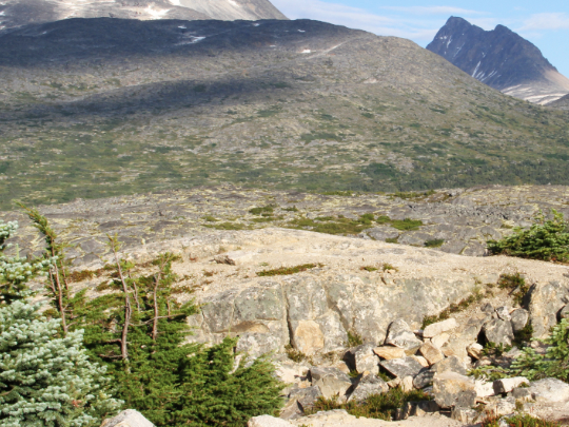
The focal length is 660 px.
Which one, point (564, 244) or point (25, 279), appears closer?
point (25, 279)

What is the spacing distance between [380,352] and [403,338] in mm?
1150

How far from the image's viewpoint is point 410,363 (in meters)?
20.3

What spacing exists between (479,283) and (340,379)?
7519 mm

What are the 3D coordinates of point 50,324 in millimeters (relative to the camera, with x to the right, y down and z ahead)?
(-4136, 1972, 12689)

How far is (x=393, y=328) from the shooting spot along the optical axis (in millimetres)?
22491

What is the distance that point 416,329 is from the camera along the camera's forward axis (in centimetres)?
2285

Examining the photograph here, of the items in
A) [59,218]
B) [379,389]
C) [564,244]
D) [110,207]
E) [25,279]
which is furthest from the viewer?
[110,207]

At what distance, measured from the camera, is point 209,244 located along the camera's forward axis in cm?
2954

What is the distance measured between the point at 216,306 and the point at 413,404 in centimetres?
816

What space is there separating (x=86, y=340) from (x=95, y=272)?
13632 millimetres

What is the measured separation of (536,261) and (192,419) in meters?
16.9

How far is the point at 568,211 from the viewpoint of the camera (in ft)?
222

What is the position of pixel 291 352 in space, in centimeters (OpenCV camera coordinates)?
(28, 455, 2207)

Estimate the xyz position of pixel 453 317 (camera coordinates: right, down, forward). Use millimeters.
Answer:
(6026, 3734, 23202)

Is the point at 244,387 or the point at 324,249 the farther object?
the point at 324,249

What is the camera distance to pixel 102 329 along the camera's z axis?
50.7 feet

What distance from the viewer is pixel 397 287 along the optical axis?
23872 mm

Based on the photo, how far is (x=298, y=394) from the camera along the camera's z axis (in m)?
18.7

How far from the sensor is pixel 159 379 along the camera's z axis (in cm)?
1515

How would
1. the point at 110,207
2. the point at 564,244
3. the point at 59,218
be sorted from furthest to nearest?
the point at 110,207, the point at 59,218, the point at 564,244

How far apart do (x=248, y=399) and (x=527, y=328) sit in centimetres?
1102

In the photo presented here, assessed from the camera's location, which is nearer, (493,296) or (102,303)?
(102,303)
